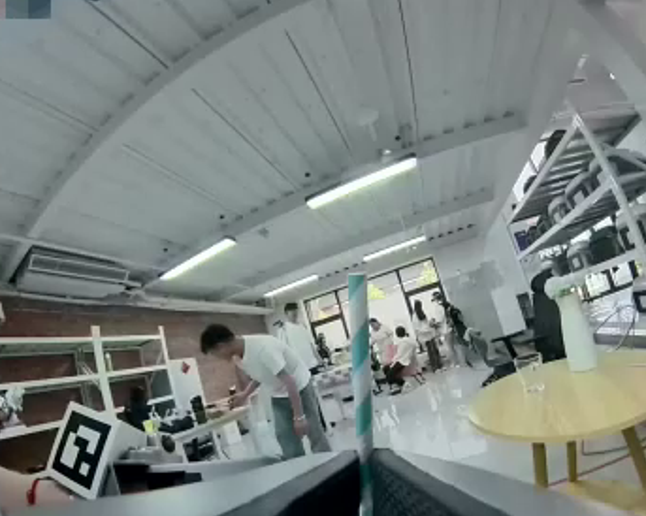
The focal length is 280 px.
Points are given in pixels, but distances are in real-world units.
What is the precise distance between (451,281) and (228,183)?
406.7cm

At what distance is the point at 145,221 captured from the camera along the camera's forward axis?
310.9 centimetres

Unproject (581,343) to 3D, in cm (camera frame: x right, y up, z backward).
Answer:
(75.6, -22.4, -60.8)

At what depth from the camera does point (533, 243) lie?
240.1cm

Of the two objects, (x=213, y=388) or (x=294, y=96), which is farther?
(x=213, y=388)

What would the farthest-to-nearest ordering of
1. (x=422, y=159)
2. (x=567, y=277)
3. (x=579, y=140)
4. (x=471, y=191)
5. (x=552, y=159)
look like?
(x=471, y=191) → (x=422, y=159) → (x=552, y=159) → (x=579, y=140) → (x=567, y=277)

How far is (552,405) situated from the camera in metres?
0.48

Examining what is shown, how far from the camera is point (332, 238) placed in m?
4.98

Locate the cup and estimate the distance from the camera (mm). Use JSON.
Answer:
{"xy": [532, 373], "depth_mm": 620}

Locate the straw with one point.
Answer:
[358,351]

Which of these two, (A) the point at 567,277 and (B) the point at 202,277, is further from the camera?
(B) the point at 202,277

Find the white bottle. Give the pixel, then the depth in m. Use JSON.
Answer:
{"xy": [575, 328], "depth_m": 0.628}

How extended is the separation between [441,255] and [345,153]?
2.90m

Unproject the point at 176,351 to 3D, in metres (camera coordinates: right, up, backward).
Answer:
(-2.539, -1.490, -4.491)

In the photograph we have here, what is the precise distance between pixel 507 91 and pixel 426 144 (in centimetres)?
101.6

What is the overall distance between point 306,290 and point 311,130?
10.192 feet

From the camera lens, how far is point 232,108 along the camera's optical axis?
2160 mm

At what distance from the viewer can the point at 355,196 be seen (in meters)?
3.90

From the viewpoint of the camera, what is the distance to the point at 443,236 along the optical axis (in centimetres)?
503.7

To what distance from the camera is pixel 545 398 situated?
53.5cm

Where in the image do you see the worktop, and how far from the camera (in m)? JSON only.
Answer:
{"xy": [590, 396], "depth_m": 0.431}
